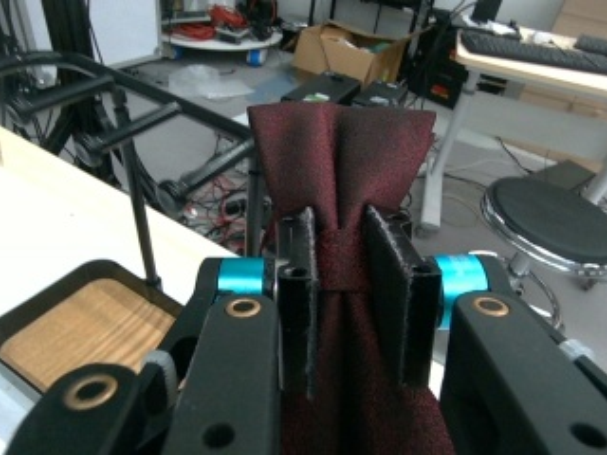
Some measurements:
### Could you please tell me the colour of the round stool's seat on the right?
The stool's seat is black.

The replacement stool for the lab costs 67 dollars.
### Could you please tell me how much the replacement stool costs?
The replacement stool costs 67 dollars.

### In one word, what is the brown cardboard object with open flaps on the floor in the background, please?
Box

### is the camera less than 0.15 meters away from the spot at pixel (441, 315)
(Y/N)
Y.

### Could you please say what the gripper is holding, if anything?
A dark red piece of fabric

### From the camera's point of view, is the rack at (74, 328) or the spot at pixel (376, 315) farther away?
The rack at (74, 328).

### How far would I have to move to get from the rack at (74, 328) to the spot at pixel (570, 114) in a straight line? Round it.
Around 1.70 meters.

